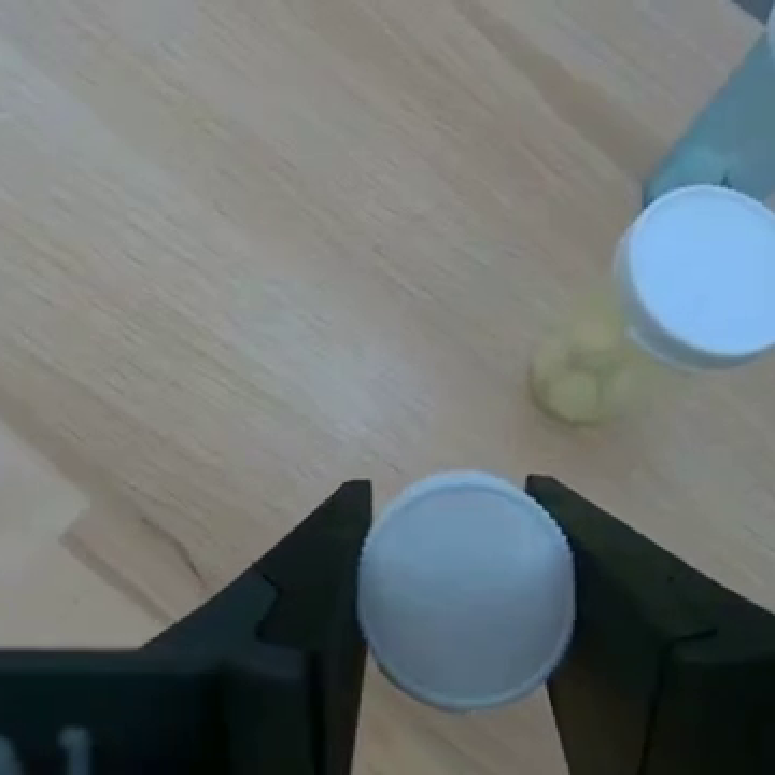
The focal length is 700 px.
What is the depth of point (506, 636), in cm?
8.1
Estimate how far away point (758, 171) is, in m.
0.135
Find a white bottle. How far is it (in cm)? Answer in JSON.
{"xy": [698, 308], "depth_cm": 9.5}
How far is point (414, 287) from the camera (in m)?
0.158
